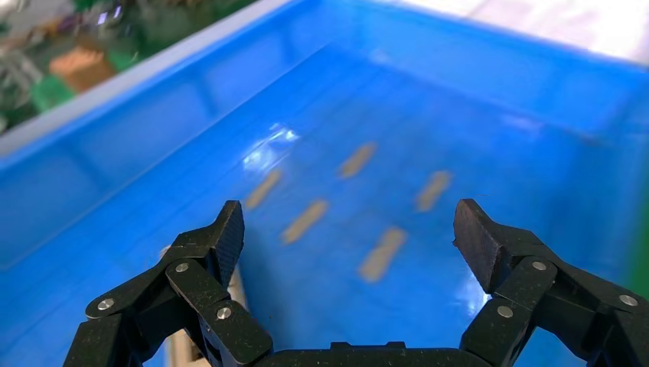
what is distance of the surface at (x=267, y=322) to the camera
I'd say 221 mm.
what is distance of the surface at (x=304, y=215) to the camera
I'd say 275 mm.
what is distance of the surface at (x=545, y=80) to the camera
I'd say 295 mm.
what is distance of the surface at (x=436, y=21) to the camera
I'd say 327 mm.
